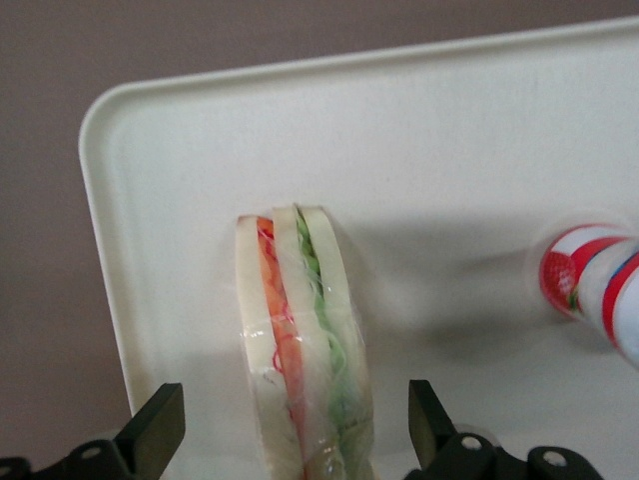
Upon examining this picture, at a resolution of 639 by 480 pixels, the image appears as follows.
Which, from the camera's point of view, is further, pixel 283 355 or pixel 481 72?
pixel 481 72

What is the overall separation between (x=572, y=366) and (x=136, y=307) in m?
0.246

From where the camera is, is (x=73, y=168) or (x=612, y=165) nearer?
(x=612, y=165)

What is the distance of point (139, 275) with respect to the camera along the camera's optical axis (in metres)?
0.217

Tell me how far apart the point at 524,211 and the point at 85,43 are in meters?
0.245

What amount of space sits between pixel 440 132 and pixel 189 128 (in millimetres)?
130

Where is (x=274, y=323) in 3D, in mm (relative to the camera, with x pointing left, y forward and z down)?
(18, 145, 29)

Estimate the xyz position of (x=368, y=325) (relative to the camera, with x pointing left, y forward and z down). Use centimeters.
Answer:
(-2.6, 21.5, 4.4)

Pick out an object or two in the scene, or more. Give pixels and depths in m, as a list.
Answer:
- cream tray (449,150): 0.196 m
- sandwich (305,341): 0.142 m
- small red-and-white cup (589,281): 0.163 m

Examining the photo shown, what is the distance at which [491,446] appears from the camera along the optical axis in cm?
10.1

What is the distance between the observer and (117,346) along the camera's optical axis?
22.9 cm

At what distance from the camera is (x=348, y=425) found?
14.3cm

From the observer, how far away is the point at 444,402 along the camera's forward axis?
0.221m

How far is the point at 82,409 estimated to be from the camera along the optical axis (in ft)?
0.780

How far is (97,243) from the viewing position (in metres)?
0.219

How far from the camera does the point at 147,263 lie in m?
0.217

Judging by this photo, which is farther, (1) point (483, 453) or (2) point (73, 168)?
(2) point (73, 168)

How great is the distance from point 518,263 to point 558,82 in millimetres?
91
